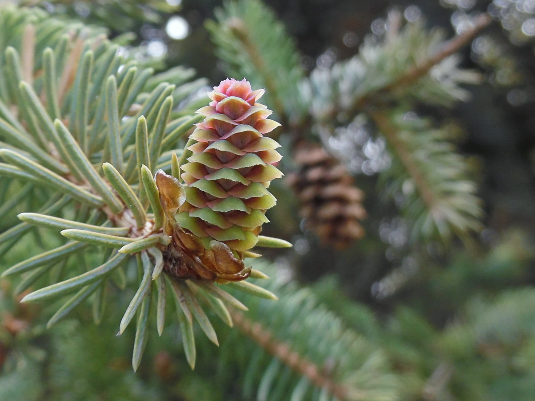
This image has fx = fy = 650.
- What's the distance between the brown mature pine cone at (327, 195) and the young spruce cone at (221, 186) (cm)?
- about 8.8 centimeters
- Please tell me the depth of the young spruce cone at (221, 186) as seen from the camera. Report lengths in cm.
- about 10.0 centimeters
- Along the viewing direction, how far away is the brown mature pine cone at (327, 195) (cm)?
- about 18.5 centimeters
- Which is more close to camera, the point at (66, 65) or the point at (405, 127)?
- the point at (66, 65)
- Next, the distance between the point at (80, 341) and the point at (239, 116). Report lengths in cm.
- about 8.4 centimeters
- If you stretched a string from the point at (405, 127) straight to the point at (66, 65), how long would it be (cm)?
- about 10.5 centimeters
